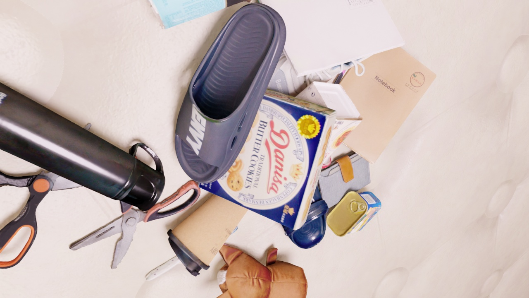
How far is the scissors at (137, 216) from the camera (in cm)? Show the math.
Edges: (143, 143), (77, 249)
Physical span across the line of sight: about 20.1 cm
Span in the image = sqrt((143 - 77)^2 + (249 - 143)^2) = 125 px
Focal length: about 380 px
Depth = focal length * physical span / span in the image = 380 * 20.1 / 125 = 61.1 cm
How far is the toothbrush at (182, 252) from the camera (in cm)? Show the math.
Edges: (152, 269), (207, 269)
Physical span across the line of sight: about 10.0 cm
Span in the image = 207 - 152 = 55 px
Depth = focal length * physical span / span in the image = 380 * 10.0 / 55 = 69.1 cm
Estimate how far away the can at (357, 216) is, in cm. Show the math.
Edges: (372, 192), (333, 233)
Physical span across the line of sight: about 12.2 cm
Span in the image = sqrt((372 - 333)^2 + (233 - 192)^2) = 57 px
Depth = focal length * physical span / span in the image = 380 * 12.2 / 57 = 81.3 cm
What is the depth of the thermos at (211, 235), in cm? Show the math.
Edges: (181, 261), (245, 208)
Physical span across the line of sight: about 14.3 cm
Span in the image = sqrt((245 - 181)^2 + (261 - 208)^2) = 83 px
Depth = focal length * physical span / span in the image = 380 * 14.3 / 83 = 65.5 cm
